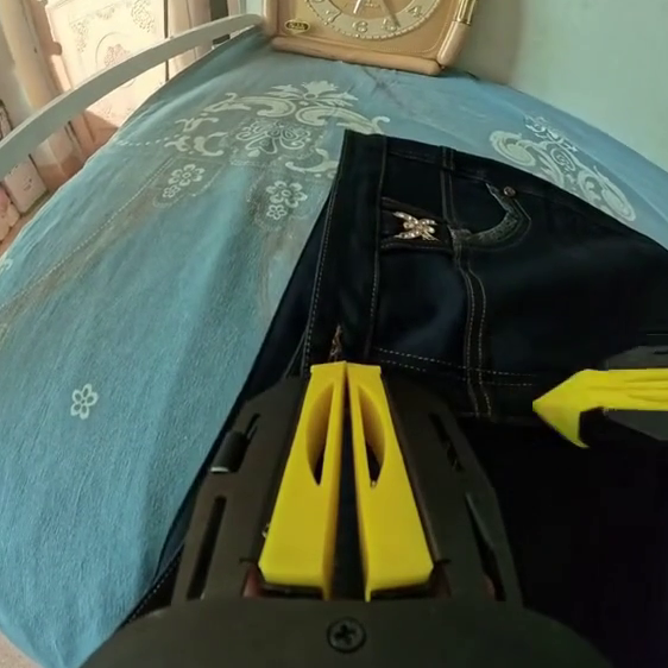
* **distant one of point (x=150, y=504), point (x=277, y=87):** point (x=277, y=87)
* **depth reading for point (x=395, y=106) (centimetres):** 50
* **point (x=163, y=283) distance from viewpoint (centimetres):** 28
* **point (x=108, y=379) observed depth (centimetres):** 23
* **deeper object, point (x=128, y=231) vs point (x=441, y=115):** point (x=441, y=115)
